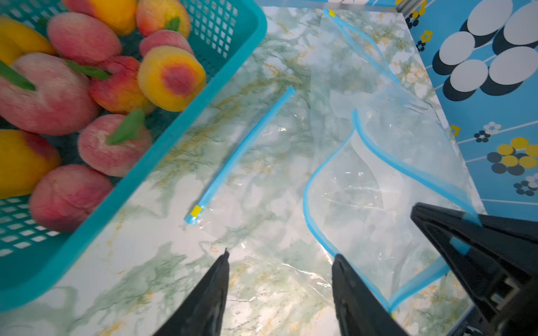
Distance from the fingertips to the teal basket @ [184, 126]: 15.5 centimetres.
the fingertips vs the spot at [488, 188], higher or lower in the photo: Lower.
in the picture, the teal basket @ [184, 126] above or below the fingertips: Above.
